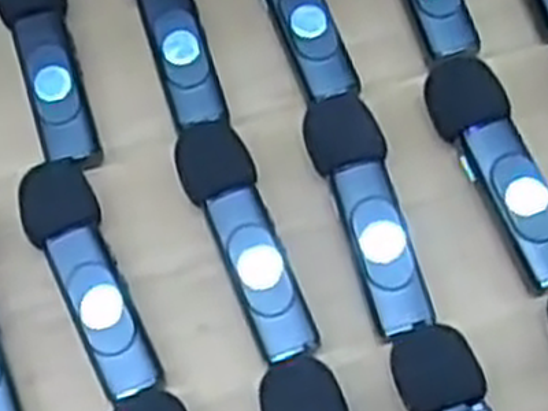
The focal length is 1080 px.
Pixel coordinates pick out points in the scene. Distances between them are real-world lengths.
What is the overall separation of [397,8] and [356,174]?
2.27 inches

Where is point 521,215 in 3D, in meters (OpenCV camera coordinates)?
(0.062, 0.002, 0.275)

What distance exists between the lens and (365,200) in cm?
27.7

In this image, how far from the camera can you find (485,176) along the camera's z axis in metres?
0.28

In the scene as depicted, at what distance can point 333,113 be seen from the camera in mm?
288

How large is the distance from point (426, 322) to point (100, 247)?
3.30 inches

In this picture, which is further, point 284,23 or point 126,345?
point 284,23

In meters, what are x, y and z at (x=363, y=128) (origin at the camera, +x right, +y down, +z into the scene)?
(0.024, -0.021, 0.287)

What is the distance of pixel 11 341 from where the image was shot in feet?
0.92

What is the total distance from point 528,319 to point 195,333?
85 mm

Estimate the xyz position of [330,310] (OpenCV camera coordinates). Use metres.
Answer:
(0.015, 0.027, 0.283)

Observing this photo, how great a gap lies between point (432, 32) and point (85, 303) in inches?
4.73

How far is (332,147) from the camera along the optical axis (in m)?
0.28

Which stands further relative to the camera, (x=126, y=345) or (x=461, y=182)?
(x=461, y=182)

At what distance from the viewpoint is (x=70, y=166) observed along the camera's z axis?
0.927 feet

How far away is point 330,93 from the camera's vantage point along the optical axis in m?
0.29

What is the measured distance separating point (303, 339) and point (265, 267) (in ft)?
0.07

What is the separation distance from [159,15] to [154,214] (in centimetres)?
5.5

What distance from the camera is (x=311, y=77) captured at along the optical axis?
294 millimetres

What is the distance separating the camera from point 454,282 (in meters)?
0.29
